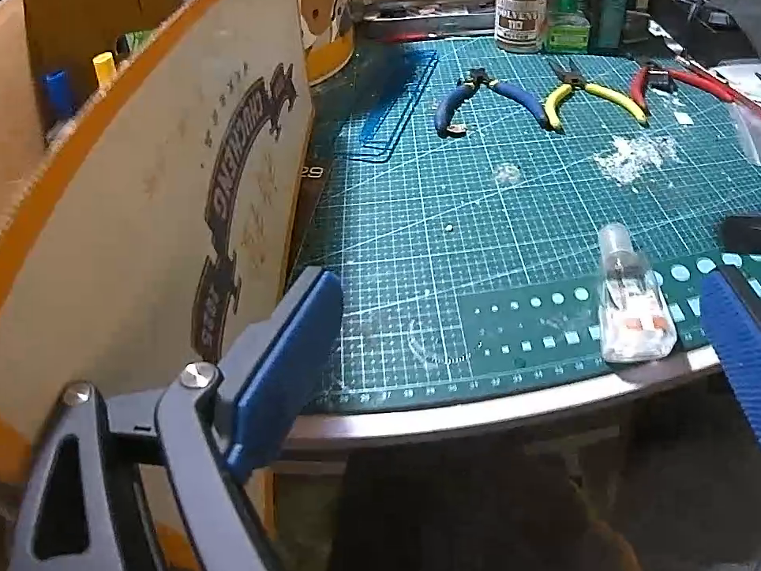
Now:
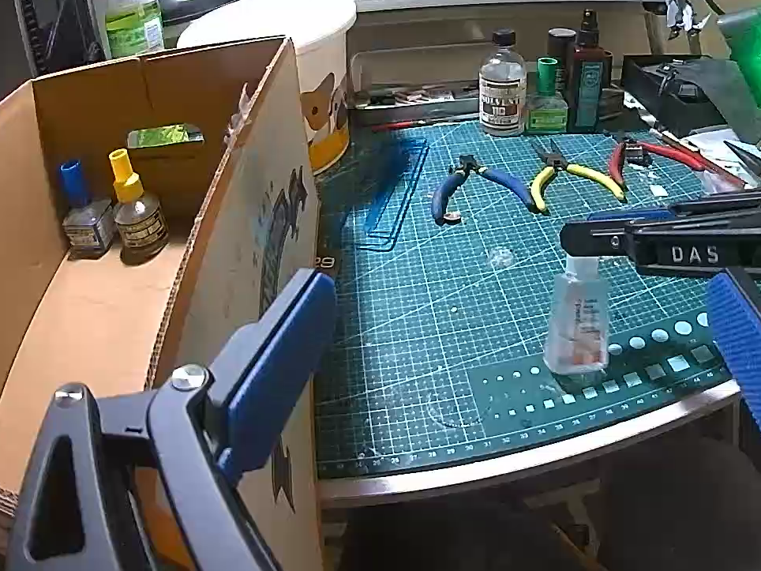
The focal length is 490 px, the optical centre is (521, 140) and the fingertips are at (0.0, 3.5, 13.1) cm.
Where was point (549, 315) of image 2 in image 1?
[557, 241]
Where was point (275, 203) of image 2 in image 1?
[248, 88]
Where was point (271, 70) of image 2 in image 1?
out of view
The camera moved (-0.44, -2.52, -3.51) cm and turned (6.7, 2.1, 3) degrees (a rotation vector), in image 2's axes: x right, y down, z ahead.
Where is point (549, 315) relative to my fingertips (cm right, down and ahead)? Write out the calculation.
In image 1: (557, 241)
Lens distortion: too large to triangulate
Depth by eye ≈ 25.0 cm
Right of the camera ≈ 1.5 cm
Down from the camera ≈ 9.3 cm
Offset = (right, down, depth) - fingertips = (1.5, 9.3, 25.0) - (0.0, 3.5, 13.1) = (1.5, 5.8, 11.9) cm
Between the fingers? no
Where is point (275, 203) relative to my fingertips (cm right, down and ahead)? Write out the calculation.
In image 1: (248, 88)
Lens distortion: too large to triangulate
Depth by eye ≈ 22.7 cm
Right of the camera ≈ -12.6 cm
Down from the camera ≈ 3.2 cm
Offset = (right, down, depth) - fingertips = (-12.6, 3.2, 22.7) - (0.0, 3.5, 13.1) = (-12.6, -0.3, 9.6) cm
Between the fingers? no
